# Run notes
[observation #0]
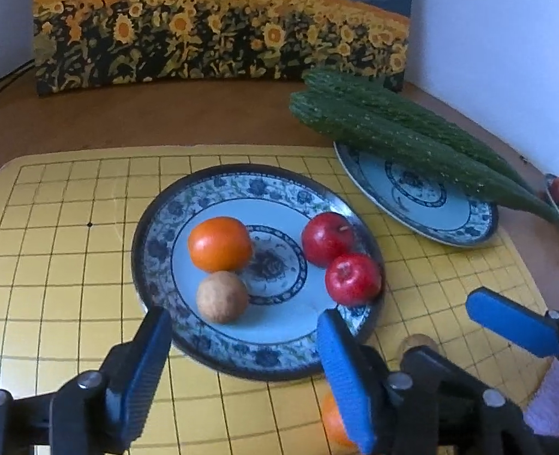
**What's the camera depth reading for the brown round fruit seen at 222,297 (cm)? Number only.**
15.2

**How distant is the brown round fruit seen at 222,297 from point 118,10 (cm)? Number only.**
31.8

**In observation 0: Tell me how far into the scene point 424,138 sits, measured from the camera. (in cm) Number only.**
25.8

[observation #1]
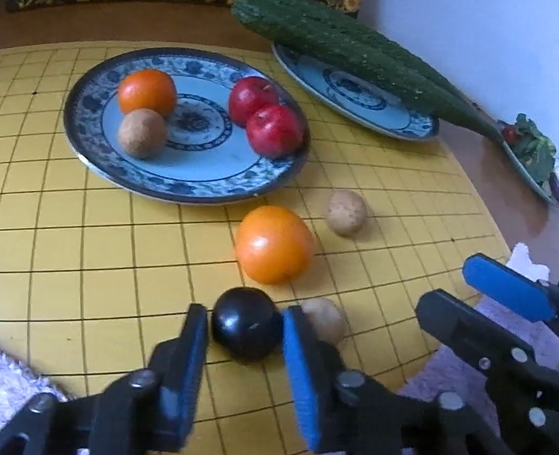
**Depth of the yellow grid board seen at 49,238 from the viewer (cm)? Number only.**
12.4

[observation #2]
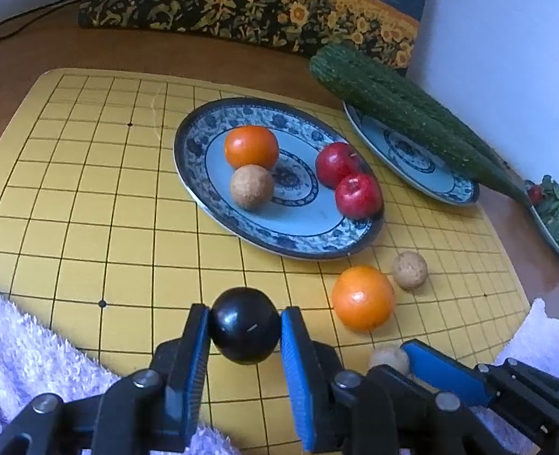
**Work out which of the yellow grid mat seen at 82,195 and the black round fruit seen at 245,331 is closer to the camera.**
black round fruit

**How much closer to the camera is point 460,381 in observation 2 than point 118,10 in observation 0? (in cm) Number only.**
12.9

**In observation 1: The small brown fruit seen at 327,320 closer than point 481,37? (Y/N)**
Y

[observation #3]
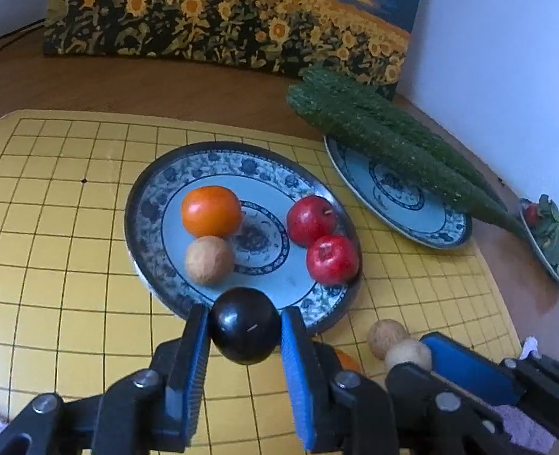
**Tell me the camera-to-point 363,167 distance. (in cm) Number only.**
30.8

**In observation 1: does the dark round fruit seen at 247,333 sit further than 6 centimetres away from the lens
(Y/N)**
Y

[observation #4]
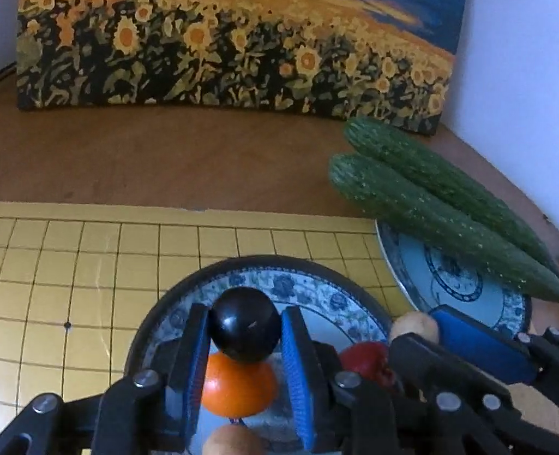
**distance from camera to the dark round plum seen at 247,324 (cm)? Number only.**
11.0

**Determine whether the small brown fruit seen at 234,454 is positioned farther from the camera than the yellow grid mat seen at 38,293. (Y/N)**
N

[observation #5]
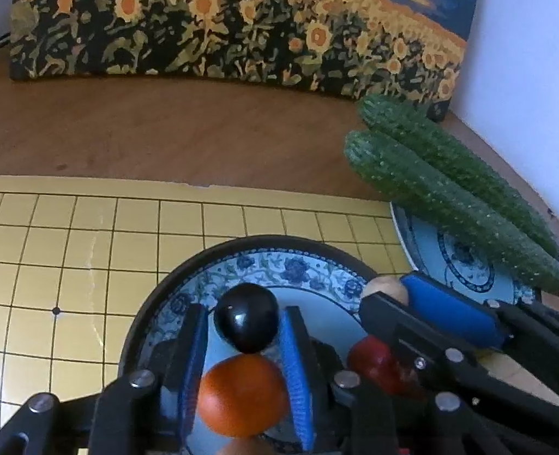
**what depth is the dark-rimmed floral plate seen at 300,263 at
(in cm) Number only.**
17.0

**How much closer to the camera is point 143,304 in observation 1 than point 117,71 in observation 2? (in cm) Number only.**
12.2

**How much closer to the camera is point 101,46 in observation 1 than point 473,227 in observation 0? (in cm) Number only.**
4.6

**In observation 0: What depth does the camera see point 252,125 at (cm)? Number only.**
30.6

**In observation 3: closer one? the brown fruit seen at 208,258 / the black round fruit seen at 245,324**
black round fruit

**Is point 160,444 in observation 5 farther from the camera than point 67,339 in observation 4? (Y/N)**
N

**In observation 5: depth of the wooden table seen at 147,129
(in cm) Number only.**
21.1

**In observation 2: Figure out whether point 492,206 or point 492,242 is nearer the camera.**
point 492,242

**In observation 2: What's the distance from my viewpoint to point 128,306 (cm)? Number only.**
13.9

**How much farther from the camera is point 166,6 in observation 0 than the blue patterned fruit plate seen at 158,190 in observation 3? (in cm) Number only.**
9.0

